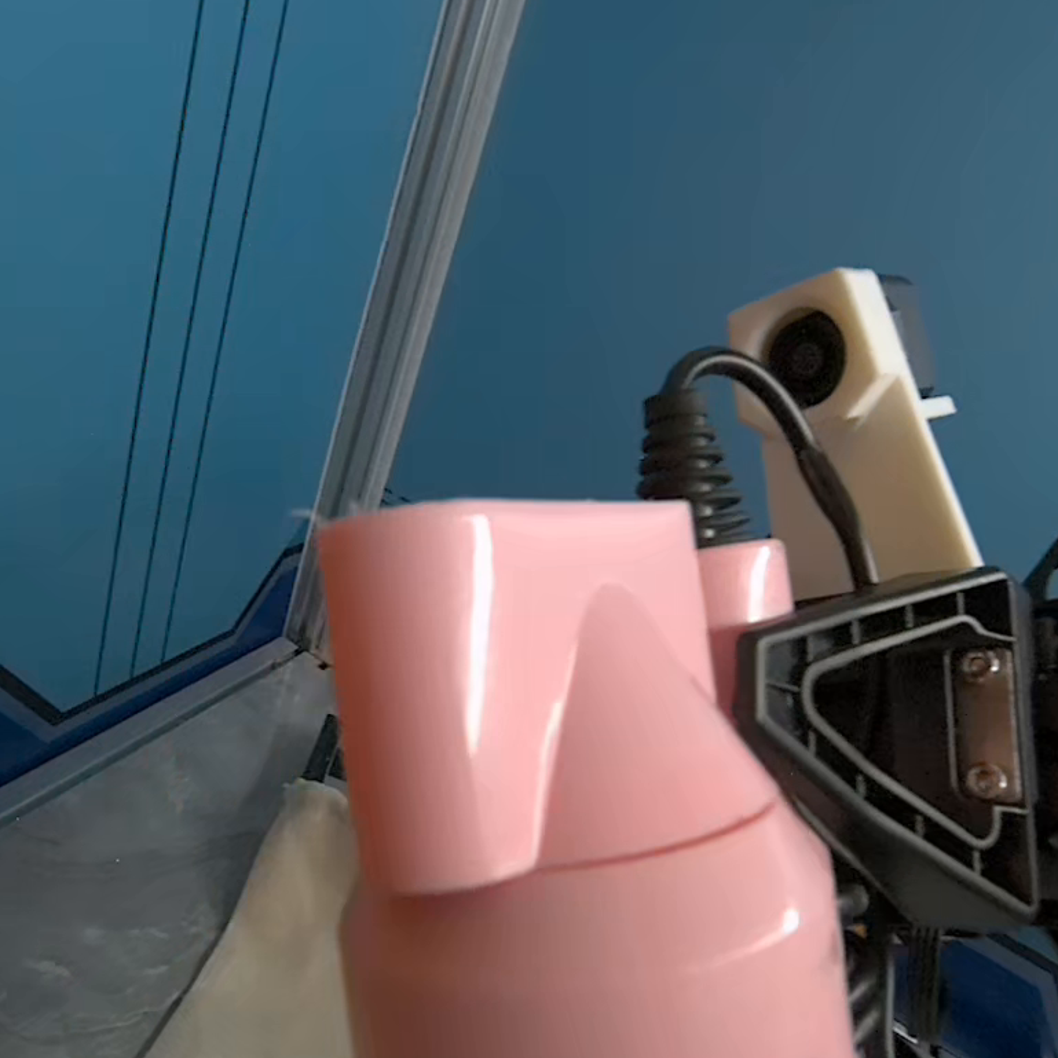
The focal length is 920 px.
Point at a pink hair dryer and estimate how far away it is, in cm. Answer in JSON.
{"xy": [597, 995], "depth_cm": 9.4}
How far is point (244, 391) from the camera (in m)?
0.694
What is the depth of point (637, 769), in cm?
10.2
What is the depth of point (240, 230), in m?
0.612
